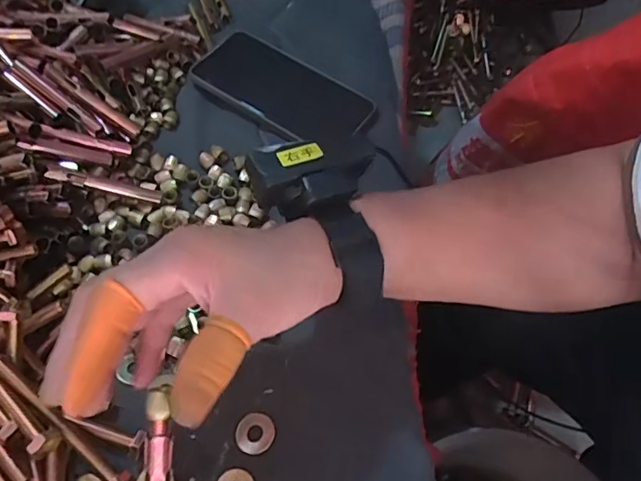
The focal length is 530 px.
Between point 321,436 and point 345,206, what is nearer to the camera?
point 345,206

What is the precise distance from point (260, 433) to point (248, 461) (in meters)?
0.02

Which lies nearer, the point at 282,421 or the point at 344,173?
the point at 344,173

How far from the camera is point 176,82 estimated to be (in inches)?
19.41

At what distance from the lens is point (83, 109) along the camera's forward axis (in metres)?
0.42

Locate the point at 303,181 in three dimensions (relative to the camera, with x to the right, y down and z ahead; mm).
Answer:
(-9, -31, 280)

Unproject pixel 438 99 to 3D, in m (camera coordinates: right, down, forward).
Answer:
(0.256, -0.307, 1.145)

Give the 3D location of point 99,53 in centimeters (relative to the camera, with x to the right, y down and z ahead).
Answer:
(-18.9, -16.0, 45.0)

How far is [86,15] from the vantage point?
46.4 cm

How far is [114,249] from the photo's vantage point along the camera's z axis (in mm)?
399

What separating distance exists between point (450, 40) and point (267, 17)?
69.9 centimetres

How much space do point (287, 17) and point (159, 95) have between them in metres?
0.16

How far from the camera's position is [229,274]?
24.0 cm

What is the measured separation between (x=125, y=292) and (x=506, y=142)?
405 mm

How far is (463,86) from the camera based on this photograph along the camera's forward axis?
3.834 feet

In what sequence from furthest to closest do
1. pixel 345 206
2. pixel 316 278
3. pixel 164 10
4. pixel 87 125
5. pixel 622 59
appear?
pixel 164 10 > pixel 87 125 > pixel 622 59 > pixel 345 206 > pixel 316 278

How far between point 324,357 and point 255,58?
12.01 inches

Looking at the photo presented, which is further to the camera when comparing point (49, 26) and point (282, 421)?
point (49, 26)

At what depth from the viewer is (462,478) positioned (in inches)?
27.69

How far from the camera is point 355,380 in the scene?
1.102 feet

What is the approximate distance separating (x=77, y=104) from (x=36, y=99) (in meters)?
0.03

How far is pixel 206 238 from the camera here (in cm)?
24.8

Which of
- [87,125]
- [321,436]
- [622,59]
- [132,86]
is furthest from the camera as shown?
[132,86]
